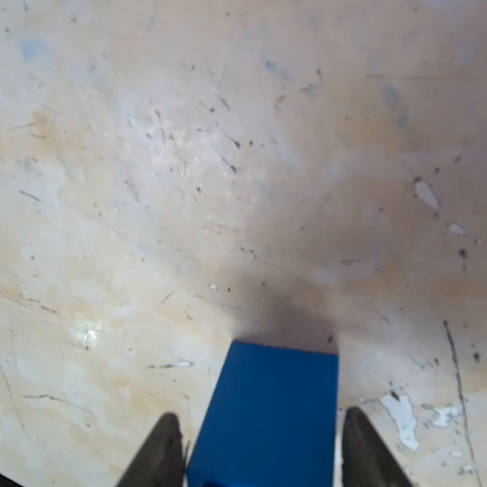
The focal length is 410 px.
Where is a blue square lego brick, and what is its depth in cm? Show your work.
Pixel: (263, 456)
Endpoints: (190, 459), (333, 465)
Size in the image = √((333 − 190)² + (465 − 459)²) = 143 px
True size ≈ 3.1 cm
Depth = focal length × true size / size in the image = 410 × 3.1 / 143 = 8.9 cm
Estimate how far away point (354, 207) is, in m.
0.098
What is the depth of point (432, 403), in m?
0.115
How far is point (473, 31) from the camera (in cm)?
8.0
